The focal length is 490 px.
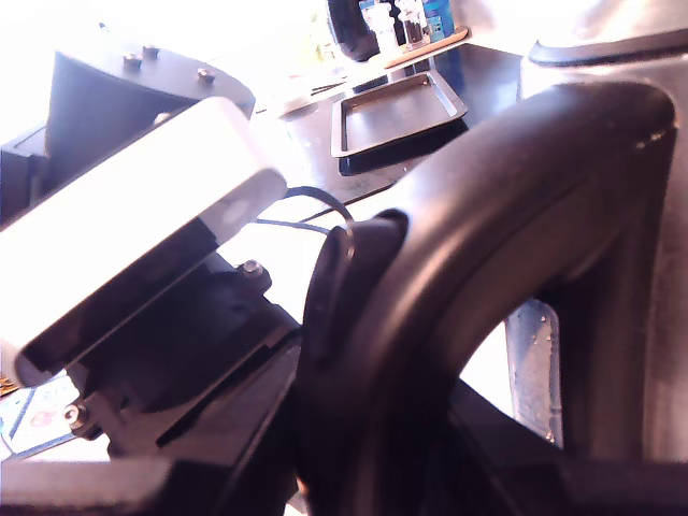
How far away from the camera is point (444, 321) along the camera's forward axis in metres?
0.080

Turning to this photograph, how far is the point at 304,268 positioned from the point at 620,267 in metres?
0.469

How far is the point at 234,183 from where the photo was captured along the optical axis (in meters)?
0.115

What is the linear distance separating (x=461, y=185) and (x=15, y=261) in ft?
0.305

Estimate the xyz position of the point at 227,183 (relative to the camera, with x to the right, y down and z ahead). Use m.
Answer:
(-0.029, -0.018, 0.114)

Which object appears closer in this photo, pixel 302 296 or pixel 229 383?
pixel 229 383

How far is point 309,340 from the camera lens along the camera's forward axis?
91 mm

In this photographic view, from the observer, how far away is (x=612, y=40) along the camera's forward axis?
0.281 feet

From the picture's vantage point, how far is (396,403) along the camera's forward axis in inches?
3.26

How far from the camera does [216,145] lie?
11.3 cm

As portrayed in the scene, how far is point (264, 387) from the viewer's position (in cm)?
10.5

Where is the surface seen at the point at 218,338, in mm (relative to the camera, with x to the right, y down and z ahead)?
(-41, 25, 154)

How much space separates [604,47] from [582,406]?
7.3 cm

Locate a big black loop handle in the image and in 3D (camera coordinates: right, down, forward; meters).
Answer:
[538, 215], at (0.030, -0.007, 0.080)

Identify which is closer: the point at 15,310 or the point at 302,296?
the point at 15,310

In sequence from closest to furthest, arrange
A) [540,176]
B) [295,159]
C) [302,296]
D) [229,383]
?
1. [540,176]
2. [229,383]
3. [302,296]
4. [295,159]

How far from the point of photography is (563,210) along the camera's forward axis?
81mm

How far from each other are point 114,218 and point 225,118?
0.034 meters
